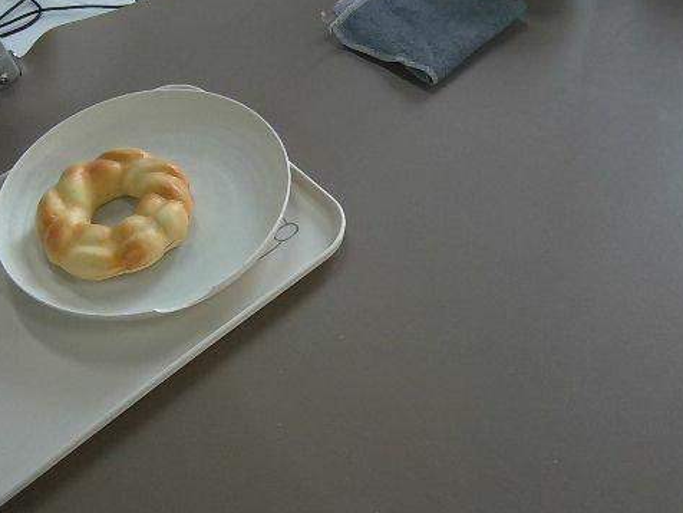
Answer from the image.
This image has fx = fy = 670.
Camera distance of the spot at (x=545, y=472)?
About 35.5 centimetres.

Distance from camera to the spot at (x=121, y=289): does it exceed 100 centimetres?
Nope.

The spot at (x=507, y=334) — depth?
About 40.7 centimetres.

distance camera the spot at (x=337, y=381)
About 39.8 centimetres.

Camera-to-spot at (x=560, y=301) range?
About 41.8 centimetres.

